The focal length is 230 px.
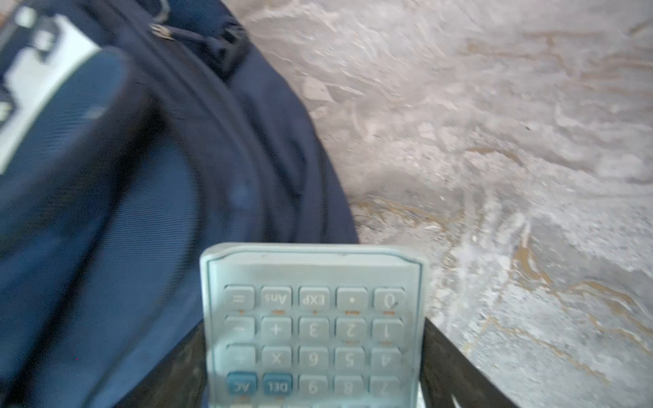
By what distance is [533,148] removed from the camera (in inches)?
6.81

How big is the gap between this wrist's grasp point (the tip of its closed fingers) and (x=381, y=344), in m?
0.03

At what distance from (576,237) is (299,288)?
0.694ft

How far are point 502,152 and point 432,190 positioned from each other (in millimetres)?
57

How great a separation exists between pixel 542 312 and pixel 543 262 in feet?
0.11

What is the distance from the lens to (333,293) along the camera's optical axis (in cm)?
7.8

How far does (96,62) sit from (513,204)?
28.7cm

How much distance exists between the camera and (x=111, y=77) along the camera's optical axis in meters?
0.12

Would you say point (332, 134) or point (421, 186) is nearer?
point (421, 186)

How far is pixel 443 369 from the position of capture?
7.7 centimetres

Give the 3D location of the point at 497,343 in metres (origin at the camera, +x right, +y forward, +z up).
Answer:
(0.142, 0.173, -0.102)

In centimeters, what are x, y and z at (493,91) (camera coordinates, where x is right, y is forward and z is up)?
(14.7, 18.3, 8.1)

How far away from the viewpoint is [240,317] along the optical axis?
0.259 ft

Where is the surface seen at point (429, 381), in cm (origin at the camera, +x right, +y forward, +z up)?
(4.4, 8.5, -6.3)

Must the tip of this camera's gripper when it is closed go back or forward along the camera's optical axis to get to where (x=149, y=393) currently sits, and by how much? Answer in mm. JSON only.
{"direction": "back", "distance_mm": 35}

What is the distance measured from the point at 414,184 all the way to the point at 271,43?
0.20m

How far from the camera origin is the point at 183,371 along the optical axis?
0.07 metres

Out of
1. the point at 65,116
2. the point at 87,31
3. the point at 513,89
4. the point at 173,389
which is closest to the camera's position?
the point at 173,389

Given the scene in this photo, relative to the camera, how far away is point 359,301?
0.08 meters

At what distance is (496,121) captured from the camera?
181 mm

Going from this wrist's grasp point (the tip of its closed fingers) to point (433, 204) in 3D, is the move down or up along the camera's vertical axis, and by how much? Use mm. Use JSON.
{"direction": "up", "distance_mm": 47}

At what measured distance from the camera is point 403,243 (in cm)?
19.7

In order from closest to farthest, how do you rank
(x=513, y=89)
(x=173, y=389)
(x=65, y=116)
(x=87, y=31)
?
(x=173, y=389) < (x=65, y=116) < (x=87, y=31) < (x=513, y=89)

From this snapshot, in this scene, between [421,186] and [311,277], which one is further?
[421,186]

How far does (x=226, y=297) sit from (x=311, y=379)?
0.133ft

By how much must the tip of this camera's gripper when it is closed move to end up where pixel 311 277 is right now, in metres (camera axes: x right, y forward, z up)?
(0.001, -0.017, 0.026)
